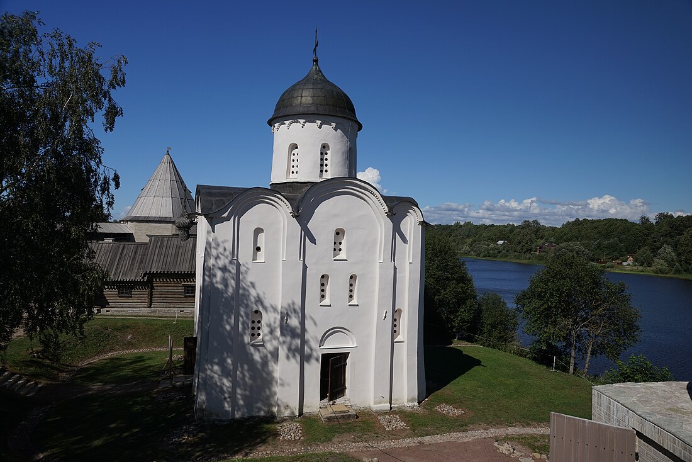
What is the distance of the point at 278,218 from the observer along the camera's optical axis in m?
11.7

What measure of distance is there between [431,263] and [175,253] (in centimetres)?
1374

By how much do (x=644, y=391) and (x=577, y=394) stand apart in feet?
18.4

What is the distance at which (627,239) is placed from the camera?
6372cm

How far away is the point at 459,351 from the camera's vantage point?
20406 mm

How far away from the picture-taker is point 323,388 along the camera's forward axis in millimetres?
12055

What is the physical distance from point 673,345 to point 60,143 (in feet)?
97.1

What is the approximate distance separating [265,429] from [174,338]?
903 cm

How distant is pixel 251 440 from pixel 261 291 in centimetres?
344

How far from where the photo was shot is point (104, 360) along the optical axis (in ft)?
53.2

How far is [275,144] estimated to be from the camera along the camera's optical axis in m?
14.0

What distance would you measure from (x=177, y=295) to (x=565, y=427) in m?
17.0

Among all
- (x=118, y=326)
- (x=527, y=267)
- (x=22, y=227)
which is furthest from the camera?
(x=527, y=267)

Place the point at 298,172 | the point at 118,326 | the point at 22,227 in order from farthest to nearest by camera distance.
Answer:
the point at 118,326 → the point at 298,172 → the point at 22,227

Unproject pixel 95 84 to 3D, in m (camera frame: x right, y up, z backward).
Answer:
(-5.04, 2.94, -9.05)

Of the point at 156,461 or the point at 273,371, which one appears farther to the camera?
the point at 273,371

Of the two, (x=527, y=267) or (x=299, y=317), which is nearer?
(x=299, y=317)

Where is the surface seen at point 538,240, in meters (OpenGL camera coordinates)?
(33.27, -1.57, -77.75)

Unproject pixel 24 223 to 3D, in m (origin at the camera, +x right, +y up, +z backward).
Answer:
(-5.63, 0.14, -7.91)

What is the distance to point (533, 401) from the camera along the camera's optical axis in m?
13.7

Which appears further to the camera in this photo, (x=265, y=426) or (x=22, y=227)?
(x=265, y=426)

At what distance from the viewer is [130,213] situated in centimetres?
2861

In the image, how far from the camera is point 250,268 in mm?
11414
